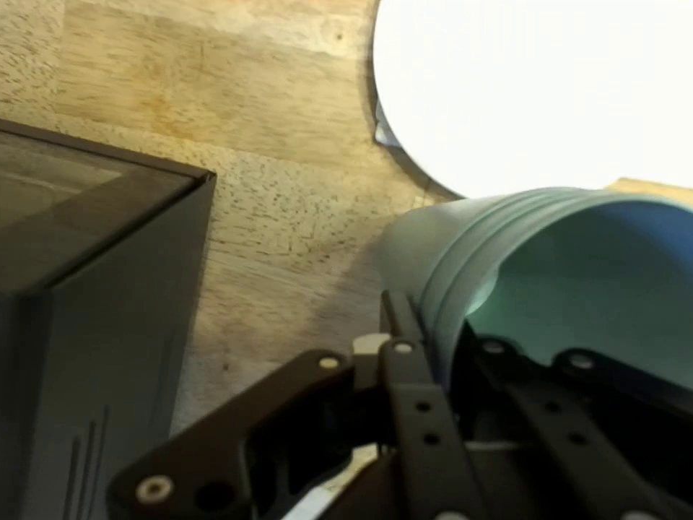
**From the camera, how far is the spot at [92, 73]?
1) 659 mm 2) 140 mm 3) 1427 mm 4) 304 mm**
4

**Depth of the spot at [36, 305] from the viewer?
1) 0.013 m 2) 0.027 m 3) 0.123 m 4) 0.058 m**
3

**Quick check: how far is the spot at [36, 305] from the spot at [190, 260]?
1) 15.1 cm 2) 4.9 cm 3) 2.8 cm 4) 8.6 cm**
1

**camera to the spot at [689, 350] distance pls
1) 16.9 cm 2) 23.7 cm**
1

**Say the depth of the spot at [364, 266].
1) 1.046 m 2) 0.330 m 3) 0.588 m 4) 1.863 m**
2

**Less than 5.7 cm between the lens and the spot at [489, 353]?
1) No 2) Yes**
1

